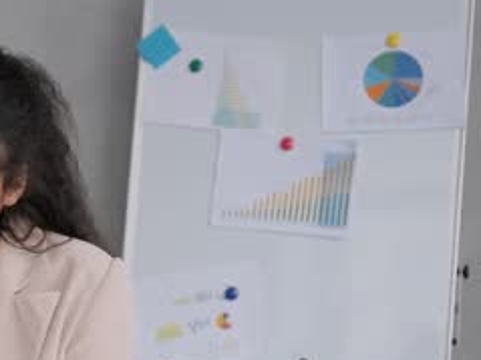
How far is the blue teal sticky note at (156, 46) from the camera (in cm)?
300.6
